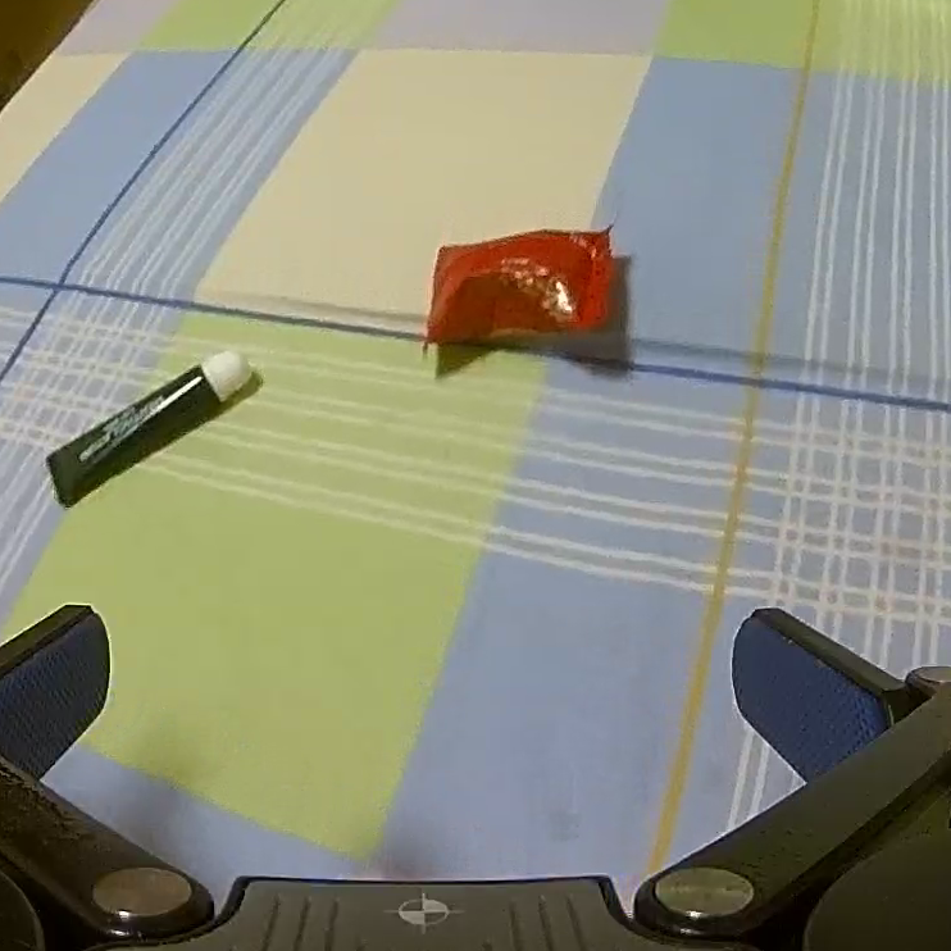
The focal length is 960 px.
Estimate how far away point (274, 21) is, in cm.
49.4
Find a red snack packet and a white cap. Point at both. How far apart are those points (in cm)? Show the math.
Red snack packet: at (522, 301), depth ≈ 30.8 cm
White cap: at (226, 373), depth ≈ 33.1 cm
Difference in the image plane ≈ 10.3 cm
Depth difference = 33.1 − 30.8 = 2.3 cm
Straight-line distance = √(difference in the image plane² + depth difference²) = √(10.3² + 2.3²) = 10.6 cm
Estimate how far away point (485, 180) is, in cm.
37.8
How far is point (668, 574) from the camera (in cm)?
26.1
